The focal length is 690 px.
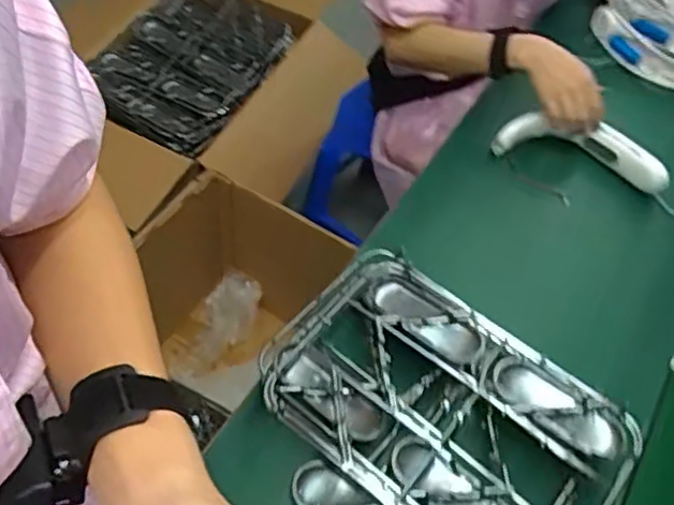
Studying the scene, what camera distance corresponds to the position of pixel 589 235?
108.0 centimetres

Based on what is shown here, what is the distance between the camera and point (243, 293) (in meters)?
1.591

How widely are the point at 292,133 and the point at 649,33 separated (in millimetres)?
909

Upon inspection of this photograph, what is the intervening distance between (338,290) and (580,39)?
0.733 meters

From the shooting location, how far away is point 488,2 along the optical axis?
1151 millimetres

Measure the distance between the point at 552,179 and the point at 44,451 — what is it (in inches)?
34.11

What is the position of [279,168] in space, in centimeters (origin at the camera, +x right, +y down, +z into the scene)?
(-15.5, -22.5, 186.2)

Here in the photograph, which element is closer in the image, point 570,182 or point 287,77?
point 570,182

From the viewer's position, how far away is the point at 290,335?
0.779 metres

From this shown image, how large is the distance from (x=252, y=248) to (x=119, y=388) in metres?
1.232

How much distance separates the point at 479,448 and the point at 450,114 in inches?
28.06

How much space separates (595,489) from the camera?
0.709 meters

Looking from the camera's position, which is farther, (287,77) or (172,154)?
(287,77)

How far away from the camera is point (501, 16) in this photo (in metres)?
1.177

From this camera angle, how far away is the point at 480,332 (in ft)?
2.494

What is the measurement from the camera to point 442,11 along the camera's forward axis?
1.056 m

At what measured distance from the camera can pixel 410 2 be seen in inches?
40.04

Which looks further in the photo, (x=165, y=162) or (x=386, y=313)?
(x=165, y=162)

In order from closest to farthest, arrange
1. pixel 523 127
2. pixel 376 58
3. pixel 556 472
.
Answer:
1. pixel 556 472
2. pixel 523 127
3. pixel 376 58

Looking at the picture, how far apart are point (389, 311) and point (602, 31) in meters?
0.720

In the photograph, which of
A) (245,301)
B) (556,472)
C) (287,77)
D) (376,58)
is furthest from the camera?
(287,77)

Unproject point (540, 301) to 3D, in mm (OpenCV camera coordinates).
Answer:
(350, 86, 1222)

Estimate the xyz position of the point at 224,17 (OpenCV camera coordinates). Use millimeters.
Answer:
(-277, -578, 1702)
